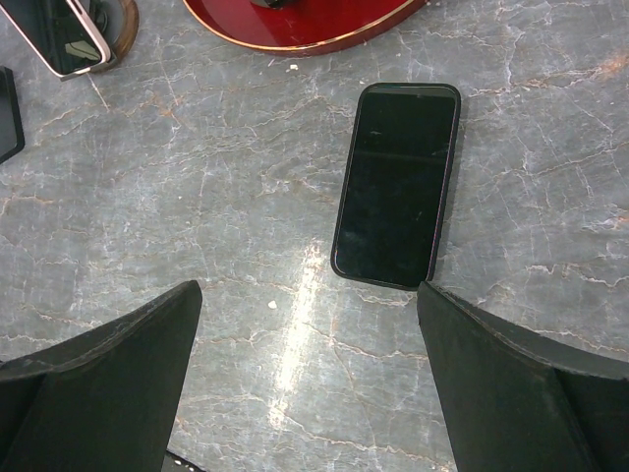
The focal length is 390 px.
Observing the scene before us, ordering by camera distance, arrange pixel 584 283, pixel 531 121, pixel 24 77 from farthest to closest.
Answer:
pixel 24 77
pixel 531 121
pixel 584 283

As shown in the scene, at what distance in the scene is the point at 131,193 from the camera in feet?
1.239

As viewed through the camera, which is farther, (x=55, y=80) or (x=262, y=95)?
(x=55, y=80)

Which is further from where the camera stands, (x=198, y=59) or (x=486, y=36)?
(x=198, y=59)

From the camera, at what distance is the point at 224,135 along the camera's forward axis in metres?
0.347

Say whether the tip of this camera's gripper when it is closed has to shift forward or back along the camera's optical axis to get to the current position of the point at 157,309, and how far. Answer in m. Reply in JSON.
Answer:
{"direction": "back", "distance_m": 0.036}

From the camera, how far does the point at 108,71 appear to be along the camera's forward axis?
1.333 ft

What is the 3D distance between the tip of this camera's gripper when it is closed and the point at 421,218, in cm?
14.8

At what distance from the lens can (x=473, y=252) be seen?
0.266 meters

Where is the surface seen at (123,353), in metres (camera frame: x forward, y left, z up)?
(0.089, 0.044, -0.027)

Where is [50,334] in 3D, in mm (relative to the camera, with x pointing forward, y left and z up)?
(395, 272, -102)

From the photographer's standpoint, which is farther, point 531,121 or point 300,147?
point 300,147

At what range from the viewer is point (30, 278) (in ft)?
1.357

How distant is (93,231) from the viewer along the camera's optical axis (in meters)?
0.390

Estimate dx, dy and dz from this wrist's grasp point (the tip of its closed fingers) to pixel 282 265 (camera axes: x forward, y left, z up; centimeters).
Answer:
(16.5, 2.3, -0.3)

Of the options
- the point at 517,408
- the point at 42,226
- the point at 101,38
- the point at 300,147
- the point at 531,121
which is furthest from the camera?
the point at 42,226

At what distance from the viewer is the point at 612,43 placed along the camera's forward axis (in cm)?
25.1

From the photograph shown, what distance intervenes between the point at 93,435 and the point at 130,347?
2.0cm

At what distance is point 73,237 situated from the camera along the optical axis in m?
0.398

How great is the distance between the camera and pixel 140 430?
0.321 feet

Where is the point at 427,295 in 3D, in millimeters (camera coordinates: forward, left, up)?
(137, -41, -21)

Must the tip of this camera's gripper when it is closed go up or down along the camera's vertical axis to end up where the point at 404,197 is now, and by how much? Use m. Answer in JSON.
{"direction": "up", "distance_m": 0.049}

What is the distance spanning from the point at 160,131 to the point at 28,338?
0.263m

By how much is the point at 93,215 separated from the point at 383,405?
33.2 cm

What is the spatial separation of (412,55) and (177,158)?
226 mm

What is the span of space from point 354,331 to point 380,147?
13.9 centimetres

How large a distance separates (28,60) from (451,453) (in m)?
0.596
